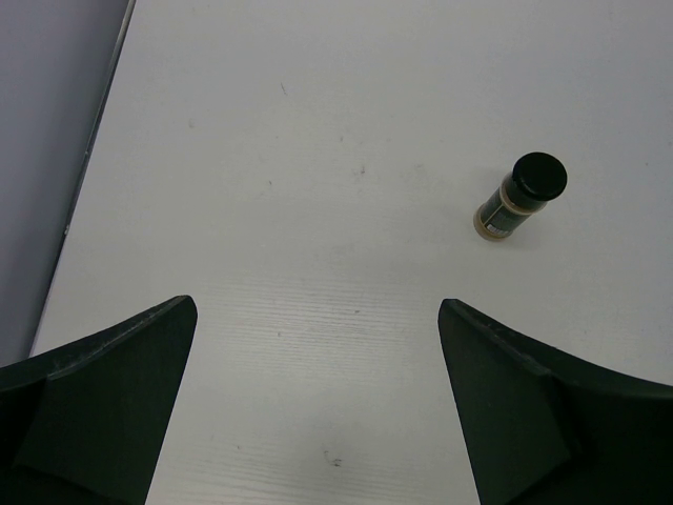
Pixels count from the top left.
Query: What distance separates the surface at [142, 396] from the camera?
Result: 10.8 centimeters
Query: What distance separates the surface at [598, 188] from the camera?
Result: 41.8 centimeters
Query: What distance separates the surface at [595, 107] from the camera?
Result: 44.5 centimeters
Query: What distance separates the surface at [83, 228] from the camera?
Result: 40.7 centimeters
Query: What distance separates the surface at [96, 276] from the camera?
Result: 39.3 centimeters
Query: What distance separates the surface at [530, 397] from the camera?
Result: 8.3 centimeters
